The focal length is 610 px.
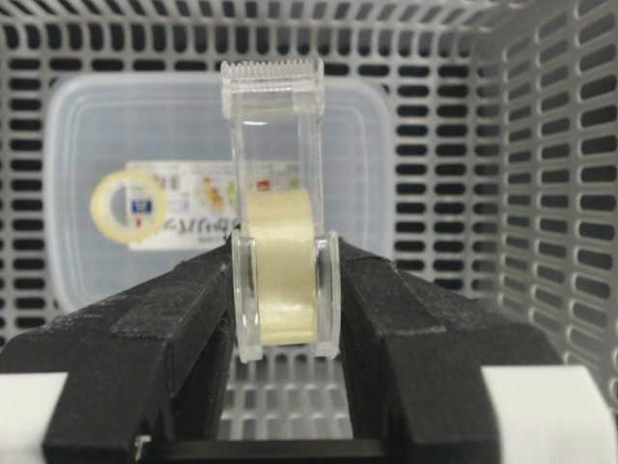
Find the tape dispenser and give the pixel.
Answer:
[280, 222]

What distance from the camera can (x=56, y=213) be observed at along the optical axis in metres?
0.376

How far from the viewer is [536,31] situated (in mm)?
392

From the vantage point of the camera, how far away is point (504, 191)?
0.431 meters

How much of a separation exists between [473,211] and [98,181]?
0.269 metres

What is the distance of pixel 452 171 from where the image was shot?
0.460 metres

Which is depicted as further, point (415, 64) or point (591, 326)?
point (415, 64)

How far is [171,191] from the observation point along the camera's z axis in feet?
1.248

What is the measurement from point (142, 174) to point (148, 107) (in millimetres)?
44

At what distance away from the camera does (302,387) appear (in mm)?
401

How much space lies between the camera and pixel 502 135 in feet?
1.424

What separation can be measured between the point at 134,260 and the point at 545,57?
286 mm

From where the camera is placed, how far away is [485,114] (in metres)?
0.458

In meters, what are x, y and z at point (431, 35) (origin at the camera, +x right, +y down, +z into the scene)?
(0.099, -0.143, 0.455)

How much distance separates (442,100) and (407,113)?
0.029 meters

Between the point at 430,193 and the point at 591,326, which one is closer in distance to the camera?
the point at 591,326

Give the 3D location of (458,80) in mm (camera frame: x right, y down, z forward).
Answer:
(121, -111, 464)
